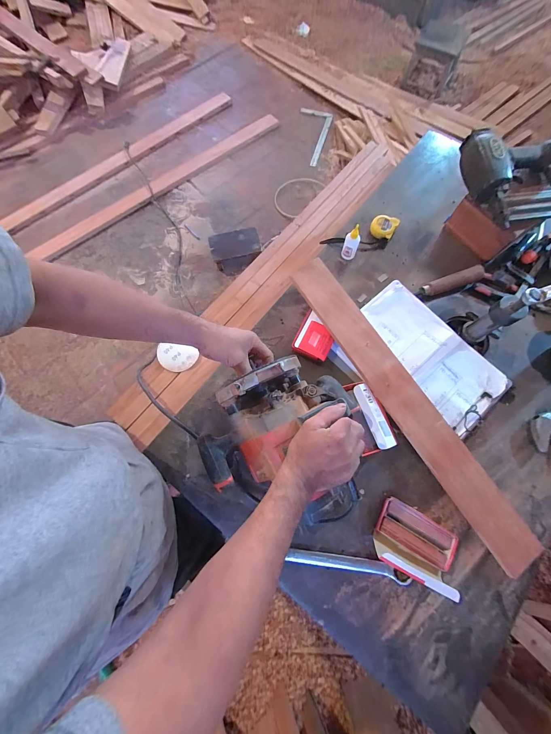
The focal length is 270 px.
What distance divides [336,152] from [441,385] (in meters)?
2.038

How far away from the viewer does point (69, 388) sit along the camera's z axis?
4.503 ft

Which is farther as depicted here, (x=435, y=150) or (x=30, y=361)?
(x=30, y=361)

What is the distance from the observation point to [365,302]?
62.1 centimetres

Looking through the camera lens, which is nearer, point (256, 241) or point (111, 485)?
point (111, 485)

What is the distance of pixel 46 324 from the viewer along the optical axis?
35.9cm

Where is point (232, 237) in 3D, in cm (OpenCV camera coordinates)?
(-24.9, -74.1, 156.3)

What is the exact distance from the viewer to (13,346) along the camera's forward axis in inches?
55.63

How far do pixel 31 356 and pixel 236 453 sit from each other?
147.9 cm

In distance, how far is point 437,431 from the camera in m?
0.516

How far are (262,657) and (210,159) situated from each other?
8.795 feet

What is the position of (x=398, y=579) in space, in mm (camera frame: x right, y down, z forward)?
(208, 358, 461)

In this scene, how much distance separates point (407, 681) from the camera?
425 millimetres

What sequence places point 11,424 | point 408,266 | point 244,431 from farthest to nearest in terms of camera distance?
point 408,266
point 244,431
point 11,424

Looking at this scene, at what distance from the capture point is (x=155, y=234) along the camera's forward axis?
5.510ft

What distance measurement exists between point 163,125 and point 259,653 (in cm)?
302.1

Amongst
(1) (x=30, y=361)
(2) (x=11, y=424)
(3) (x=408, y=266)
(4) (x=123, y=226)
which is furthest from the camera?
(4) (x=123, y=226)

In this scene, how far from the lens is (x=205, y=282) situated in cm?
156.4

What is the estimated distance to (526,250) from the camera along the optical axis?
0.637 metres

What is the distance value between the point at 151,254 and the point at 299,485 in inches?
66.87

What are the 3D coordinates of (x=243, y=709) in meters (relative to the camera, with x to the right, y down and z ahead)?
(-0.115, 1.245, 0.993)

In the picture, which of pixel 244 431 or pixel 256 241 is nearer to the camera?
pixel 244 431

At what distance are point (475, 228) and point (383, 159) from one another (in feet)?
1.248
